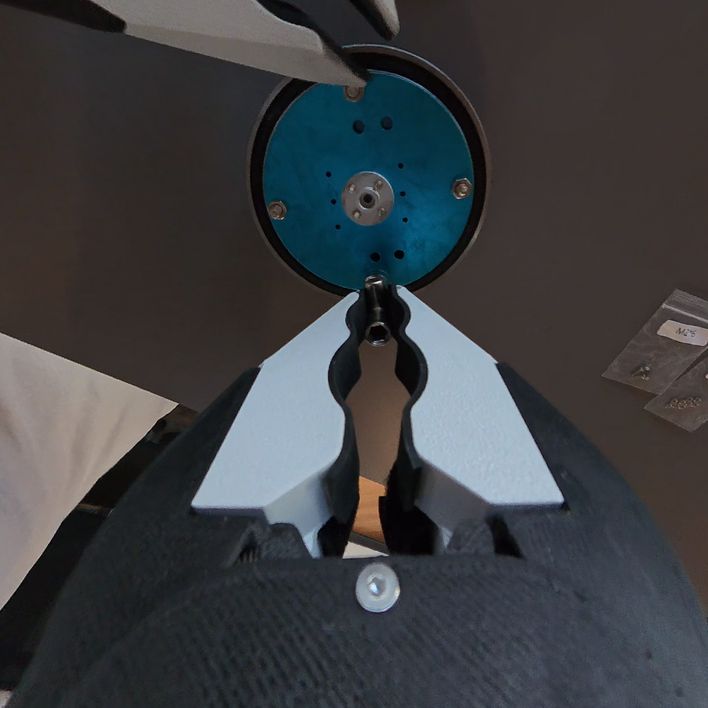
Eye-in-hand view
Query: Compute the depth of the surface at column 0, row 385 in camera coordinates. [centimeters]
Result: The surface at column 0, row 385 has a depth from the camera of 31.7 centimeters.
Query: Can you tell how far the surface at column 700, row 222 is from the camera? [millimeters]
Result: The range from the camera to the surface at column 700, row 222 is 154 millimeters.
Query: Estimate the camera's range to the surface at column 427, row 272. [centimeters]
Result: The surface at column 427, row 272 sits 15.5 centimeters from the camera.
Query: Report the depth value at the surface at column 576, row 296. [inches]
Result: The distance from the camera to the surface at column 576, row 296 is 7.2 inches.
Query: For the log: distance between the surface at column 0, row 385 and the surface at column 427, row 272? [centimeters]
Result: Straight-line distance, the surface at column 0, row 385 to the surface at column 427, row 272: 35.0 centimeters.
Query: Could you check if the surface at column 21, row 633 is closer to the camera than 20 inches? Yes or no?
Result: no
